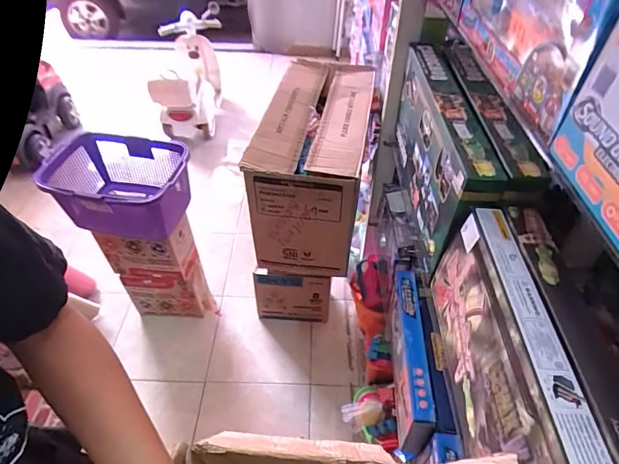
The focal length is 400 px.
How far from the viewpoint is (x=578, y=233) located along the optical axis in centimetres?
78.1

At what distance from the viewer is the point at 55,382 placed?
16.21 inches

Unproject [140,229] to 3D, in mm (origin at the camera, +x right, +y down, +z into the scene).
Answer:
(-525, -9, 1259)

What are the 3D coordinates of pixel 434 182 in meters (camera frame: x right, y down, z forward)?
(0.229, -0.090, 0.738)

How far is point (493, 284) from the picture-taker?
527 mm

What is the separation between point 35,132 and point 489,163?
243.2 cm

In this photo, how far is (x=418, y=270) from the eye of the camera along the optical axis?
1.009 m

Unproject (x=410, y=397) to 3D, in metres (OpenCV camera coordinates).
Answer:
(0.191, 0.313, 0.765)

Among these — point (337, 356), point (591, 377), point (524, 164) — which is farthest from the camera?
point (337, 356)

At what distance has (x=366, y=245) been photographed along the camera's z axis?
1396mm

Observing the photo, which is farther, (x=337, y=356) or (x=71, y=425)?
(x=337, y=356)

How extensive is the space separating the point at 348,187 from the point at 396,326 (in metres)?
0.346

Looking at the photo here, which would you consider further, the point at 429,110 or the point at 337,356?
the point at 337,356

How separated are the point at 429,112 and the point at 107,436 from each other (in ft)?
2.477

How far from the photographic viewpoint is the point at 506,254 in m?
0.548

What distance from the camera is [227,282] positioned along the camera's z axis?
178.7cm

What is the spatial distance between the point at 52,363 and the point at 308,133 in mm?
850

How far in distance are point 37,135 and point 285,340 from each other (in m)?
1.787

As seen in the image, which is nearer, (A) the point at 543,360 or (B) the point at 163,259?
(A) the point at 543,360

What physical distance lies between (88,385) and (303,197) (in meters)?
0.639

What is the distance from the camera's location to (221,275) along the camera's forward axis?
70.79 inches

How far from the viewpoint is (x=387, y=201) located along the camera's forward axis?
1.203m

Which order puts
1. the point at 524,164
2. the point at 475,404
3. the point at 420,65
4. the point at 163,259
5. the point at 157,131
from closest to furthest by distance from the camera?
1. the point at 475,404
2. the point at 524,164
3. the point at 420,65
4. the point at 163,259
5. the point at 157,131
